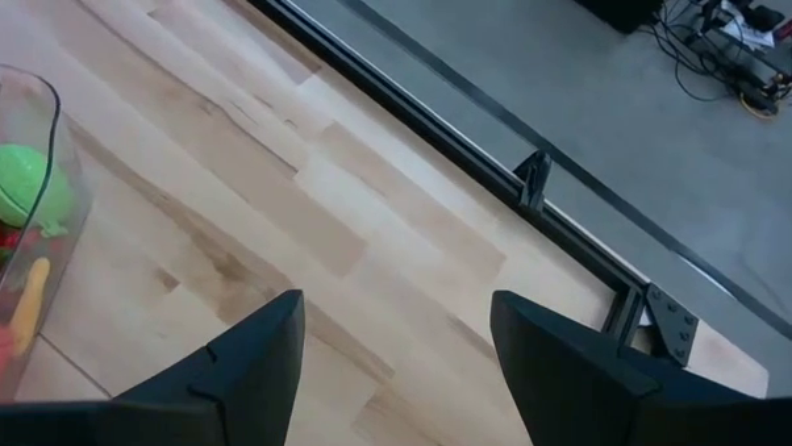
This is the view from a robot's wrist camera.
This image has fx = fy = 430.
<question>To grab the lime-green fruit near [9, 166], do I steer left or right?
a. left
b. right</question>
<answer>a</answer>
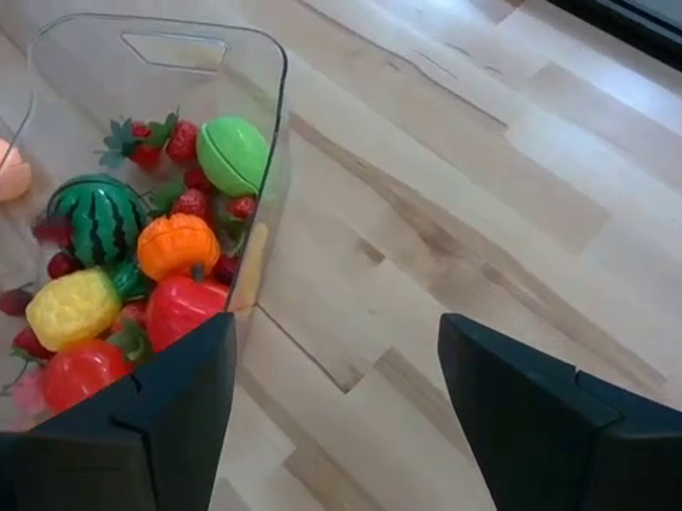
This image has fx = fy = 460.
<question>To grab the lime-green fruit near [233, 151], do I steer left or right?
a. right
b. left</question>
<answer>b</answer>
